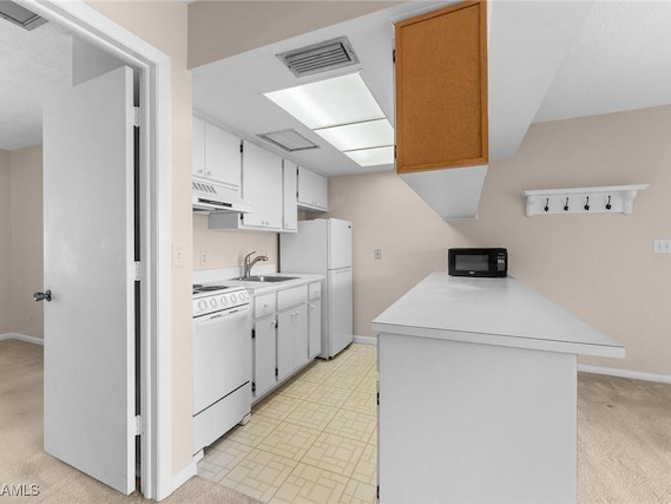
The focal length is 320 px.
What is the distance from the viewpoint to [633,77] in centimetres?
235

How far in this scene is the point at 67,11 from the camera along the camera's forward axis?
3.95 feet

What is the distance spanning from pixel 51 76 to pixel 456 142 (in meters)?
3.04

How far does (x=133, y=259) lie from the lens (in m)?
1.56

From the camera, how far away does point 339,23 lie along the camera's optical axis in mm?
1370

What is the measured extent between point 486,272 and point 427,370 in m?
2.09

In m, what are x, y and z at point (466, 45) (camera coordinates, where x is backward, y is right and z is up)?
(-1.22, 0.50, 0.78)

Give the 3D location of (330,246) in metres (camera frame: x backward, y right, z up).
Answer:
(-3.49, -0.05, 0.06)

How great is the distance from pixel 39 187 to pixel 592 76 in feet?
19.0

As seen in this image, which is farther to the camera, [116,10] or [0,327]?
[0,327]

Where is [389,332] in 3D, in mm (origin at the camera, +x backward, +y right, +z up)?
(-1087, 184, -272)

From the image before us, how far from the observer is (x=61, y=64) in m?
2.28

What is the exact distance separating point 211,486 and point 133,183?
1.56 m

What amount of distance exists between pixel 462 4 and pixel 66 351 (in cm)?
248

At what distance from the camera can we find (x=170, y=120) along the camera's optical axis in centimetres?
160

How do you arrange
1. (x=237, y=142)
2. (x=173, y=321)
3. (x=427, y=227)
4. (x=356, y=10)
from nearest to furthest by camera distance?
(x=356, y=10)
(x=173, y=321)
(x=237, y=142)
(x=427, y=227)

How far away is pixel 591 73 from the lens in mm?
2302

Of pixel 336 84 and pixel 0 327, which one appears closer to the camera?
pixel 336 84

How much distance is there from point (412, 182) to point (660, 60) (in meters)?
2.11

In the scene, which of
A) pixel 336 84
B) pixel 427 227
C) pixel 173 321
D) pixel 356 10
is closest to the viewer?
pixel 356 10

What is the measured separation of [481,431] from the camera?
3.31 ft

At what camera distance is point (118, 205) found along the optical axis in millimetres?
1541

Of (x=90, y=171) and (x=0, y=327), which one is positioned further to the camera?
(x=0, y=327)
